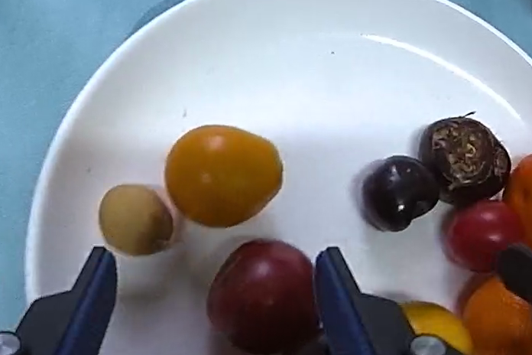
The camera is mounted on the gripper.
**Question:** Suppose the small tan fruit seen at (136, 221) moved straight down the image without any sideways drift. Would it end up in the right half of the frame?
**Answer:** No

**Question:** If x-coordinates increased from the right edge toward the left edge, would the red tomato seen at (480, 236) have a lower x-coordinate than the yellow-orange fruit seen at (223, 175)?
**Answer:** Yes

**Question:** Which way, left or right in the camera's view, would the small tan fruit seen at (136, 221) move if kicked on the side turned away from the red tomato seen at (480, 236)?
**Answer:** Right

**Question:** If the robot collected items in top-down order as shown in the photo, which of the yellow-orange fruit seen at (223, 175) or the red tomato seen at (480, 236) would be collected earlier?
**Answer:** The yellow-orange fruit

